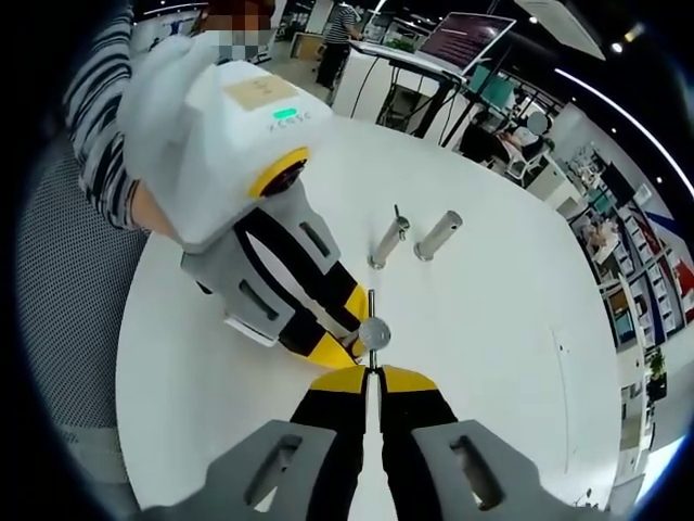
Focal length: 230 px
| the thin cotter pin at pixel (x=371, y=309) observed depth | 6 inches |
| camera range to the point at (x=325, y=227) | 6 inches |
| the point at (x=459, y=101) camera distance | 57 inches |
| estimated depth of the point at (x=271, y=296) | 4 inches |
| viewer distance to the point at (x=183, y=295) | 6 inches |
